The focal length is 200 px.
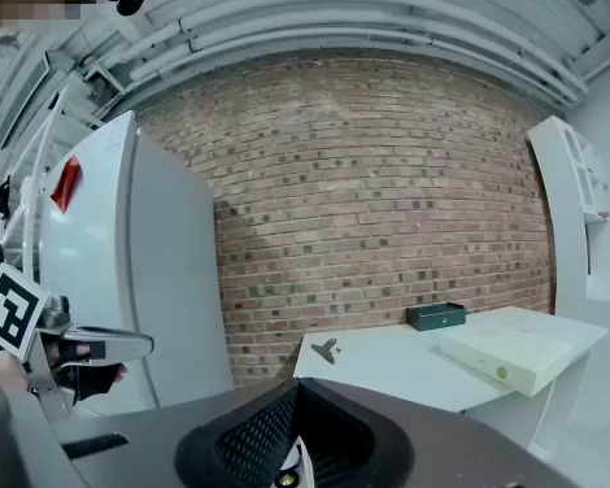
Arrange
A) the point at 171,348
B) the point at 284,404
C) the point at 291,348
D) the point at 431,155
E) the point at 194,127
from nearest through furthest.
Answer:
1. the point at 284,404
2. the point at 171,348
3. the point at 291,348
4. the point at 431,155
5. the point at 194,127

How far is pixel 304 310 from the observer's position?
0.89 meters

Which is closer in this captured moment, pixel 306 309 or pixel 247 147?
pixel 306 309

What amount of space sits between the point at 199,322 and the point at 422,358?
793mm

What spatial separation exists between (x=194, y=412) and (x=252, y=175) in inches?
41.28

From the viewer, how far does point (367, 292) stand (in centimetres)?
88.5

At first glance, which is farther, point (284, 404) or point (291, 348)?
point (291, 348)

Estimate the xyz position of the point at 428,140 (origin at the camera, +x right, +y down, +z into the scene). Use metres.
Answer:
(0.682, -0.602, 0.969)

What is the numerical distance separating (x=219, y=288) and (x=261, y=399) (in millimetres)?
963

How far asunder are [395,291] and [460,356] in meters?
0.47

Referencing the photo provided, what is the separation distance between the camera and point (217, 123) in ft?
3.43

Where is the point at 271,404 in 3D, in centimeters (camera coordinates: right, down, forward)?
(-1.5, 6.9, 6.7)

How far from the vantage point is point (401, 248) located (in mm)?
903

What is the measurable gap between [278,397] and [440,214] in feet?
3.70

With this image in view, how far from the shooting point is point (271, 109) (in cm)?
103.5

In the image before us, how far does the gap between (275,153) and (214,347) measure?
97.1 cm

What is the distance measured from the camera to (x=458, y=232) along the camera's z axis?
89.6 centimetres

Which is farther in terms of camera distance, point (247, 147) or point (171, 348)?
point (247, 147)

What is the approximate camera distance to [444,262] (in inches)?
34.69

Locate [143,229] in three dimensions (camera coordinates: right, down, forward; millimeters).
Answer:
(-442, -58, 457)

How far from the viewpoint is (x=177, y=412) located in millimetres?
51

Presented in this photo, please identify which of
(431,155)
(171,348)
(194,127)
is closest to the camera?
(171,348)

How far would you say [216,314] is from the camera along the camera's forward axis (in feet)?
2.58
